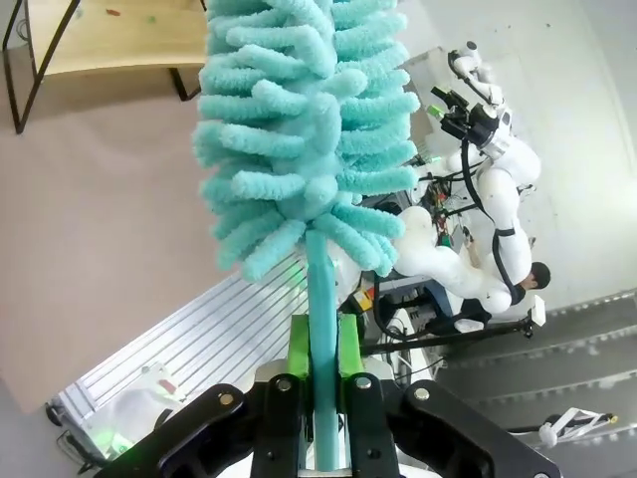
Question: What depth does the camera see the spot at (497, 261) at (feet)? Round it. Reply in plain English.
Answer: About 3 ft.

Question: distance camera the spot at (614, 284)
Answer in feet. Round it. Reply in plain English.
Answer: I'd say 10 ft.

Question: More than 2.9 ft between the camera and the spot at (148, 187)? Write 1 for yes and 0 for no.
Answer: 0

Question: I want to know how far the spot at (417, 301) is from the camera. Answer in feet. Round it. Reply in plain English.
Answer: 10 ft.

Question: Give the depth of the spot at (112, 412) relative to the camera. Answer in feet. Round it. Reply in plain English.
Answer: I'd estimate 2 ft.

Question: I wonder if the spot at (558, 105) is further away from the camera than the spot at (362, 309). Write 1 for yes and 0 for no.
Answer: 1

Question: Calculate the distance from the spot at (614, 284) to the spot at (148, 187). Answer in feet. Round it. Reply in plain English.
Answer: About 15 ft.

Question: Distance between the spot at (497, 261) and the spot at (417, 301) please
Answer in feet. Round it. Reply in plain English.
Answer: Estimated: 7 ft.

